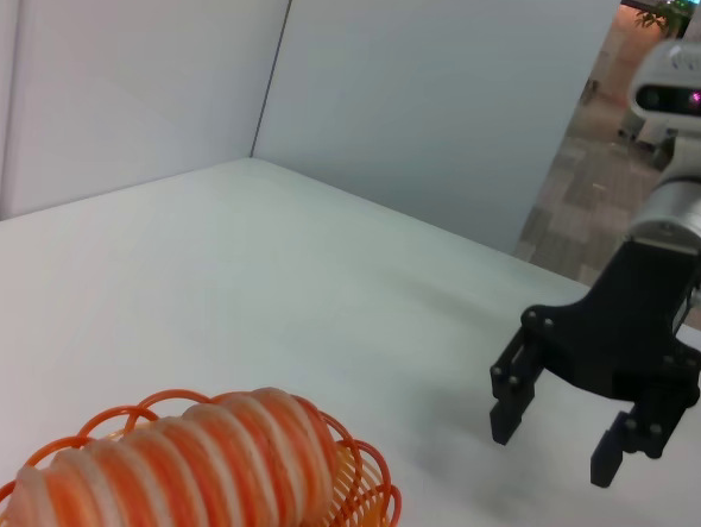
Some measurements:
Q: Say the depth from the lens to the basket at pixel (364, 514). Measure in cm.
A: 31.8
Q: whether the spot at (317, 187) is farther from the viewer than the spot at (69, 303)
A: yes
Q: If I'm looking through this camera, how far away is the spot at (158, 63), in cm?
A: 62.0
